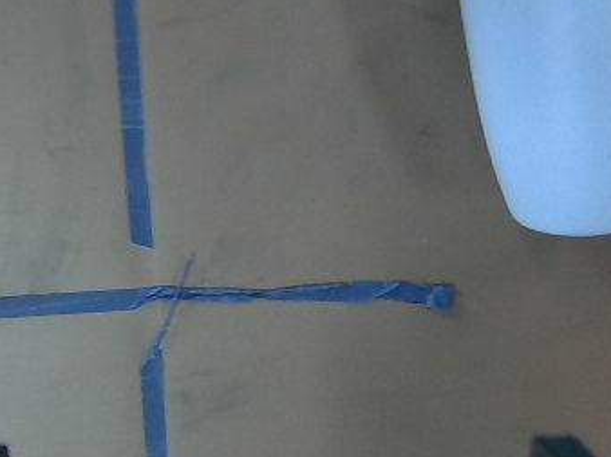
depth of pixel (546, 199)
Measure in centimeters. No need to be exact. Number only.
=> 32
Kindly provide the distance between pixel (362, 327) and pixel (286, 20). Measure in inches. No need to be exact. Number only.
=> 5
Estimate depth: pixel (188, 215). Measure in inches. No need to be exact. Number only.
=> 14
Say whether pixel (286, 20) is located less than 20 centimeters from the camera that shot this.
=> no
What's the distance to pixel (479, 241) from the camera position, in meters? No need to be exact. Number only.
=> 0.38
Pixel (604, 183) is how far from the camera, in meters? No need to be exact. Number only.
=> 0.32
